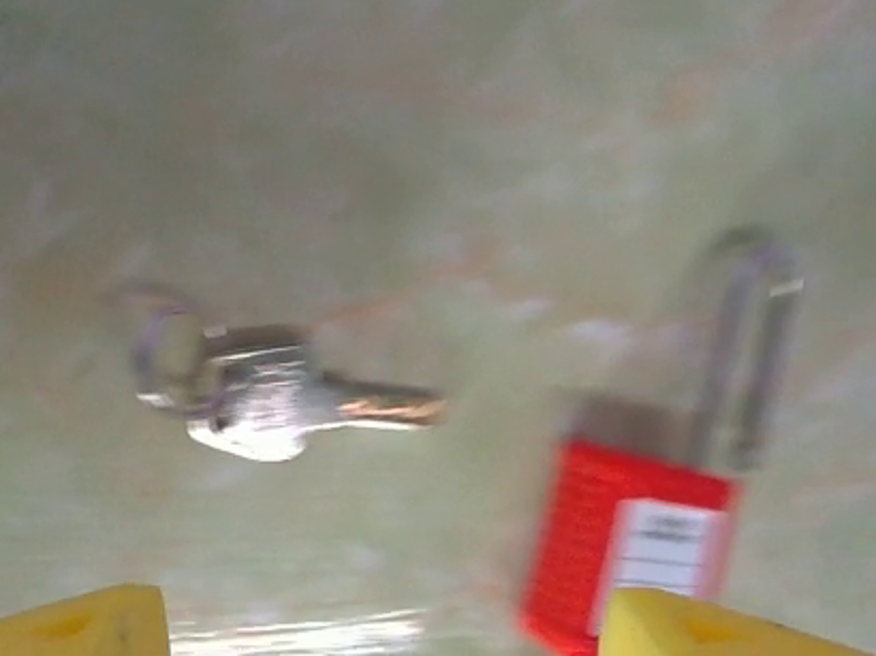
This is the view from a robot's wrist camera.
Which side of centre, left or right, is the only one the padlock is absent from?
left
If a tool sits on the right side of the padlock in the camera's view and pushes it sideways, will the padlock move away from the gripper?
no
